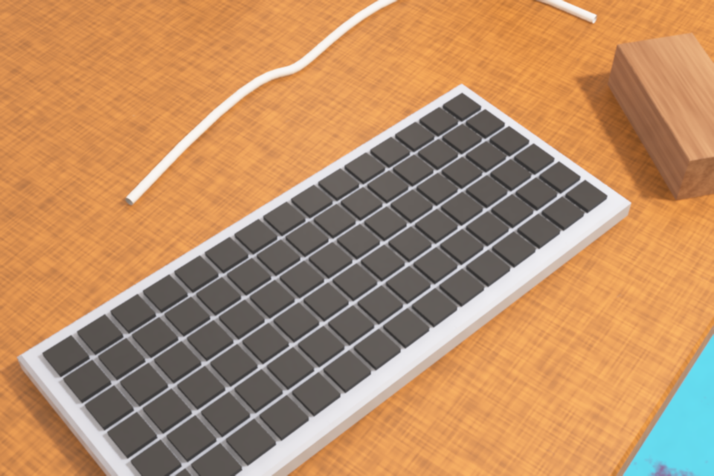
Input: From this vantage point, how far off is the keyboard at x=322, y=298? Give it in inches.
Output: 20.5 inches
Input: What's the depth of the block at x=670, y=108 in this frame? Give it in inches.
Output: 23.2 inches
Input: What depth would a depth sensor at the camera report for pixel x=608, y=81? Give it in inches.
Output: 25.5 inches
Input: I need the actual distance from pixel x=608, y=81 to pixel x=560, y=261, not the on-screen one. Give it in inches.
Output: 6.1 inches
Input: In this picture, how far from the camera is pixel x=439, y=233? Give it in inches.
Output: 21.7 inches
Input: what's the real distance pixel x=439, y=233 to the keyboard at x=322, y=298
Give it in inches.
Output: 2.9 inches
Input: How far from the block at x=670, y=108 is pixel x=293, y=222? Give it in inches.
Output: 8.7 inches
